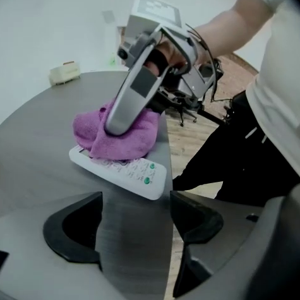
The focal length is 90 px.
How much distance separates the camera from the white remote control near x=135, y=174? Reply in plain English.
The white remote control near x=135, y=174 lies at roughly 11.0 cm from the camera.
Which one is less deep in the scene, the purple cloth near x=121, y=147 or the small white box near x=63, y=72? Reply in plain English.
Checking the purple cloth near x=121, y=147 against the small white box near x=63, y=72, the one with less depth is the purple cloth.
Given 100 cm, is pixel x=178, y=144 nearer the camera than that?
no
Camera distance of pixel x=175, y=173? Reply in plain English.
In this image, the depth of pixel x=175, y=173 is roughly 99.7 cm.
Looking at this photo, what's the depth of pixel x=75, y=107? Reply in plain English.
The distance from the camera to pixel x=75, y=107 is 22.1 cm.
